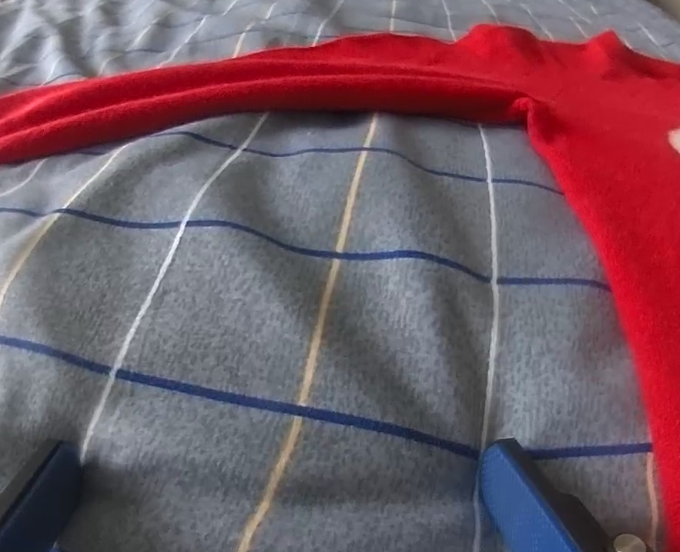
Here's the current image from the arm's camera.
**Question:** What distance separates point column 238, row 135 from the camera? Measure in inches.
**Answer:** 7.3

**Question:** Find which of point column 273, row 272 and point column 345, row 112 lies farther from the camera.
**Answer:** point column 345, row 112

**Question:** How much distance separates the camera from point column 199, row 416? Measure in inches.
**Answer:** 4.0

